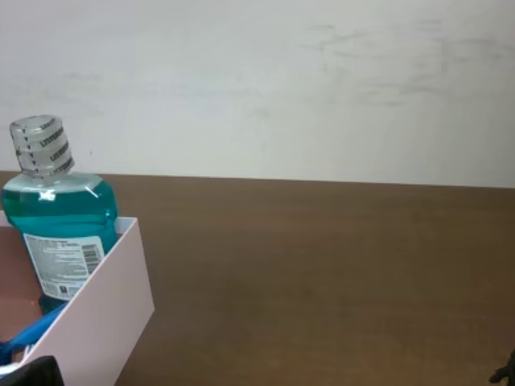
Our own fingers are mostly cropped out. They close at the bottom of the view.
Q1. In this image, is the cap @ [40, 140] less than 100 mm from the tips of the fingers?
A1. no

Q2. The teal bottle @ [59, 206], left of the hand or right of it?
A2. left

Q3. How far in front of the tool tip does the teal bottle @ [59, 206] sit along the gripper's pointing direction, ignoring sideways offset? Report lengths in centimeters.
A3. 18.7

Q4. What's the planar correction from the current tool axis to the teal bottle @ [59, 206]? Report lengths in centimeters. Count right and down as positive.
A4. [-13.9, 3.6]

